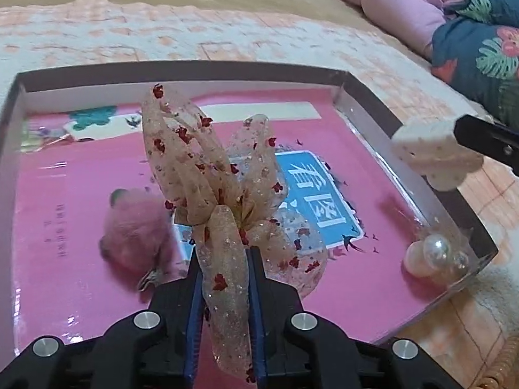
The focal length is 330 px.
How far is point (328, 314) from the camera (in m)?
0.163
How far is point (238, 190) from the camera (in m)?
0.121
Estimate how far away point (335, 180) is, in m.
0.240
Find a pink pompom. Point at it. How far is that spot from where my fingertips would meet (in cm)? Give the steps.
Where the fingertips would meet: at (224, 264), depth ≈ 13.1 cm
Pink pompom: at (138, 243), depth ≈ 14.1 cm
Forward = object depth - fingertip depth = 14.1 - 13.1 = 1.0 cm
Right of the fingertips ≈ -3.8 cm
Down from the fingertips ≈ -0.6 cm
Distance = sqrt(forward^2 + right^2 + down^2) = sqrt(1.0^2 + (-3.8)^2 + (-0.6)^2) = 4.0 cm
